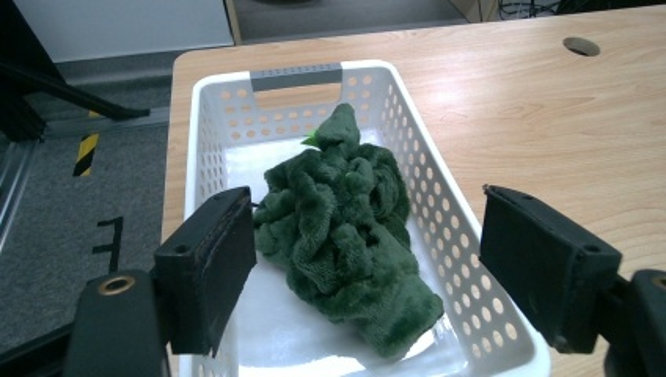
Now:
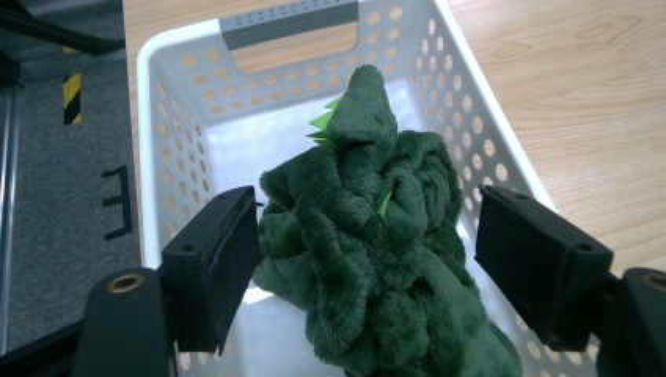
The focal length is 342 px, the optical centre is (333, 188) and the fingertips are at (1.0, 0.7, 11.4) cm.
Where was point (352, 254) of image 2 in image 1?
[323, 191]
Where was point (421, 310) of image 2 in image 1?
[369, 250]
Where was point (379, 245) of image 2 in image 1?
[341, 188]
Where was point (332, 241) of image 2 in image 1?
[311, 184]
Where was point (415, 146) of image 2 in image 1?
[372, 151]
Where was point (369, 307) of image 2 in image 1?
[331, 227]
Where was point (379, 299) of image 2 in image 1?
[338, 224]
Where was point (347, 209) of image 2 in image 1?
[323, 171]
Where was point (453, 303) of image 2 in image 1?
[392, 249]
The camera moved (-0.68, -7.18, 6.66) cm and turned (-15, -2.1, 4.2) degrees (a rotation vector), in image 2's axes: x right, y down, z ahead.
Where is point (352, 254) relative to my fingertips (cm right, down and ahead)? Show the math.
In image 1: (323, 191)
Lens distortion: small
Without the rotation = (323, 191) rotated by (15, 2.1, -4.2) degrees = (332, 100)
Parallax in y = 100 − 254 = -154 px
Pixels from centre = 100 − 188 = -88 px
Depth = (focal length × move down − pixels from centre × move ahead) ÷ parallax = (342 × (-7.18) − (-88) × 6.66) ÷ (-154) = (-2455.56 − (-586.08)) ÷ (-154) = -1869.48 ÷ (-154) = 12.1 cm
Right of the camera = (x − centre x) × depth ÷ focal length = (352 − 333) × 12.1 ÷ 342 = 0.7 cm
Down from the camera = (y − centre y) × depth ÷ focal length = (254 − 188) × 12.1 ÷ 342 = 2.3 cm
Offset = (right, down, depth) − fingertips = (0.7, 2.3, 12.1) − (1.0, 0.7, 11.4) = (-0.3, 1.6, 0.7) cm
Between the fingers? maybe
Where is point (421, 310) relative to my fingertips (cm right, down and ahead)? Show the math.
In image 1: (369, 250)
Lens distortion: small
Without the rotation = (369, 250) rotated by (15, 2.1, -4.2) degrees = (382, 157)
Parallax in y = 157 − 310 = -153 px
Pixels from centre = 157 − 188 = -31 px
Depth = (focal length × move down − pixels from centre × move ahead) ÷ parallax = (342 × (-7.18) − (-31) × 6.66) ÷ (-153) = (-2455.56 − (-206.46)) ÷ (-153) = -2249.1 ÷ (-153) = 14.7 cm
Right of the camera = (x − centre x) × depth ÷ focal length = (421 − 333) × 14.7 ÷ 342 = 3.8 cm
Down from the camera = (y − centre y) × depth ÷ focal length = (310 − 188) × 14.7 ÷ 342 = 5.2 cm
Offset = (right, down, depth) − fingertips = (3.8, 5.2, 14.7) − (1.0, 0.7, 11.4) = (2.8, 4.5, 3.3) cm
Between the fingers? no
